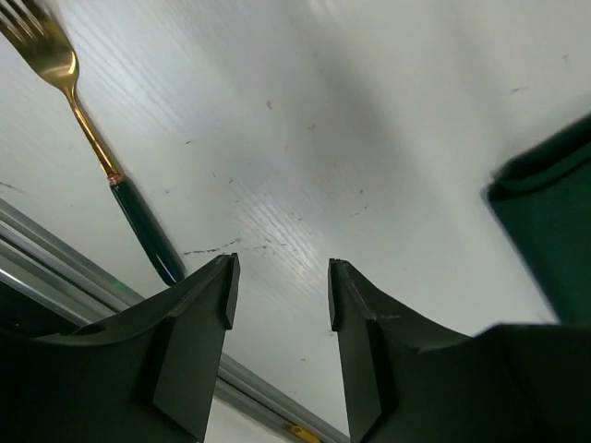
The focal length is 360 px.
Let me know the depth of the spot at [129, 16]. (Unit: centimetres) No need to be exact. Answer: 16 cm.
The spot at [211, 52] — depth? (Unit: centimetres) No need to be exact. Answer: 17 cm.
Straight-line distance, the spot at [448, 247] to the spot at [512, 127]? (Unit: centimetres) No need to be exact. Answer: 9 cm.
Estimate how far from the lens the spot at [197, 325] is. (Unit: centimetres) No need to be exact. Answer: 10 cm.
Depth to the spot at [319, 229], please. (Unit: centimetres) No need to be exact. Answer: 24 cm.
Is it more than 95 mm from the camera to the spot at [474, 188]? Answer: Yes.
